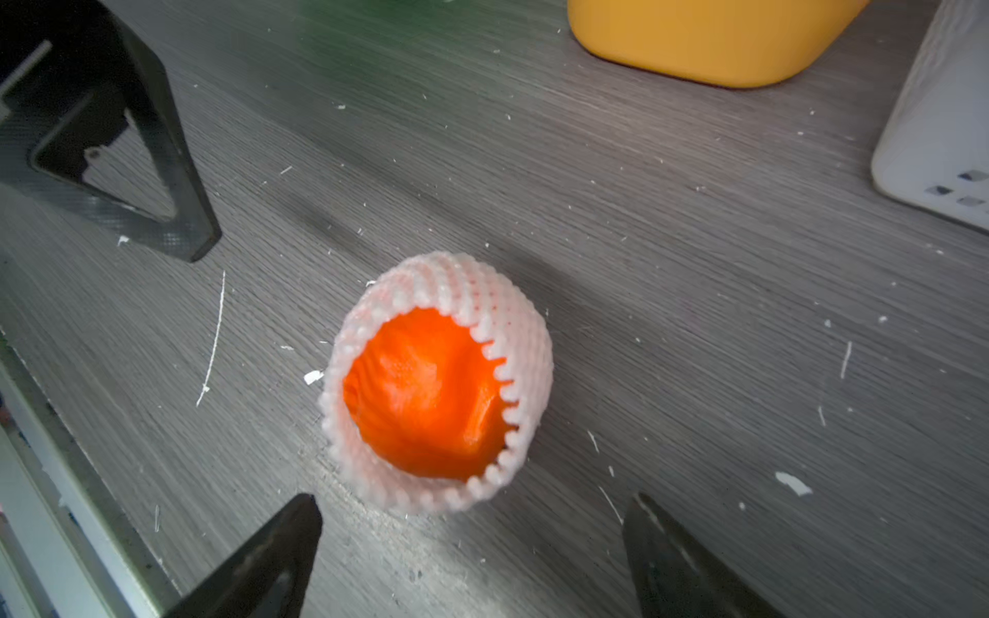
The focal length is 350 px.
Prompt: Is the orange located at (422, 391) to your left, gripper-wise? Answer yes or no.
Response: yes

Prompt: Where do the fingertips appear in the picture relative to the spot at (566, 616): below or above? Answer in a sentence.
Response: The fingertips appear above the spot at (566, 616) in the picture.

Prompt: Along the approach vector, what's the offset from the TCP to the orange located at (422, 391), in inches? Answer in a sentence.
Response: Looking down the gripper's axis, the fingertips are behind the orange located at (422, 391) by 1 inch.

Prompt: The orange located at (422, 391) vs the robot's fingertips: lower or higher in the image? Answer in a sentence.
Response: In the image, the orange located at (422, 391) appears higher than the robot's fingertips.

